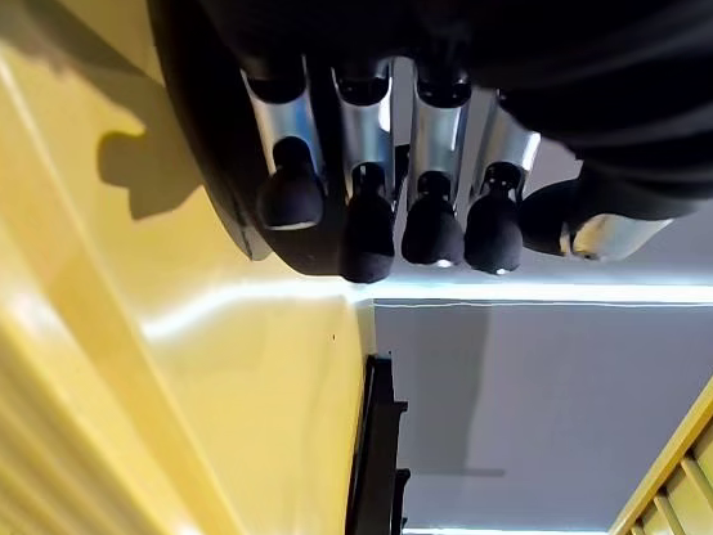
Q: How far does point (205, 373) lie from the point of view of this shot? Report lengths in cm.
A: Point (205, 373) sits about 13.3 centimetres away.
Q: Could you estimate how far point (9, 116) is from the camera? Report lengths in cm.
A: Roughly 7.7 centimetres from the viewpoint.
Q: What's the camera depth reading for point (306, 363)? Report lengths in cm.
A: That's 24.2 centimetres.
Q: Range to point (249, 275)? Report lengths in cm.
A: Approximately 16.6 centimetres.
